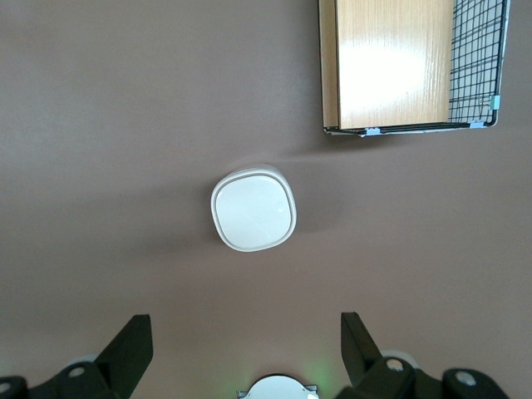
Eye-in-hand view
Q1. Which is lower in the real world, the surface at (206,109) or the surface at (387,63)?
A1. surface at (206,109)

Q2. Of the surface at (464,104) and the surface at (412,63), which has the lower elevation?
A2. surface at (412,63)

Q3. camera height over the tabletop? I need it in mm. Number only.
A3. 644

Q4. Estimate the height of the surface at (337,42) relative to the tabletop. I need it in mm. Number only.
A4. 147

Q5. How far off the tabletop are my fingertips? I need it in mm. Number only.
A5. 504

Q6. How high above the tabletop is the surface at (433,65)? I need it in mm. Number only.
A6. 147

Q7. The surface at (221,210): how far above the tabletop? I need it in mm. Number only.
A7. 140

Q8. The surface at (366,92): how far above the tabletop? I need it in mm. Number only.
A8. 147

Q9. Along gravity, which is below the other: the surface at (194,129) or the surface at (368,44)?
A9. surface at (194,129)

